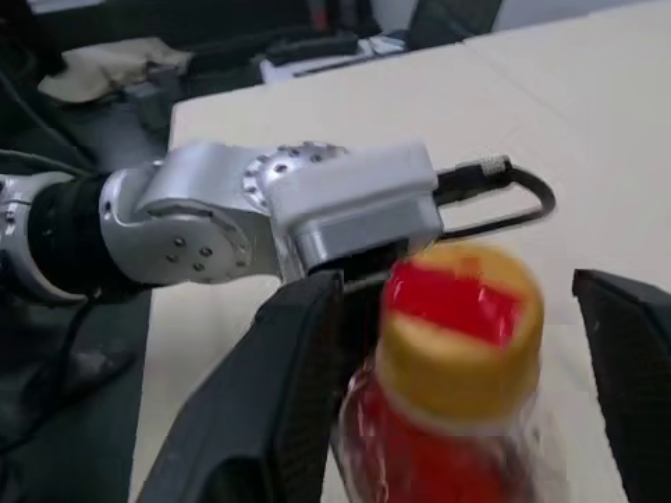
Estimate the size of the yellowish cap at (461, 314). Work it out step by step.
Physical span ≈ 3.2 cm
Edge pixels: (453, 421), (467, 244)
Span in pixels = √((467 − 453)² + (421 − 244)²) = 178 px
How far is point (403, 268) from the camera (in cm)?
10.0
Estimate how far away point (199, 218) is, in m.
0.221
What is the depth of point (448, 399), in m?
0.092
